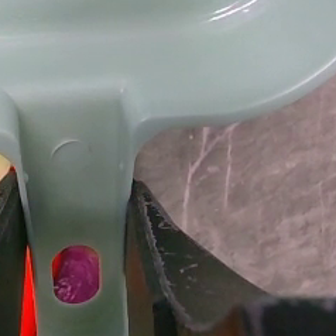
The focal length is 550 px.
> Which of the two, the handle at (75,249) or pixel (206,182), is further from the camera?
pixel (206,182)
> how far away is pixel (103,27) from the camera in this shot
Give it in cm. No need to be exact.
13
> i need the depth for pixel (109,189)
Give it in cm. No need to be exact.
13
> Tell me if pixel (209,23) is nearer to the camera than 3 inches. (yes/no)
No
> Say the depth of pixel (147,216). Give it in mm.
115
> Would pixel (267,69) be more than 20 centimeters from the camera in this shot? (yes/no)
No
